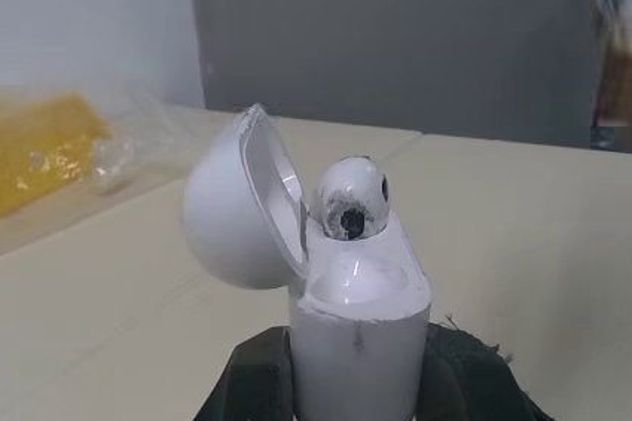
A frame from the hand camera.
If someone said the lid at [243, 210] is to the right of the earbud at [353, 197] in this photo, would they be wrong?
yes
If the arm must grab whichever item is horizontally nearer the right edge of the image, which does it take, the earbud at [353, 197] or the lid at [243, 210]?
the earbud
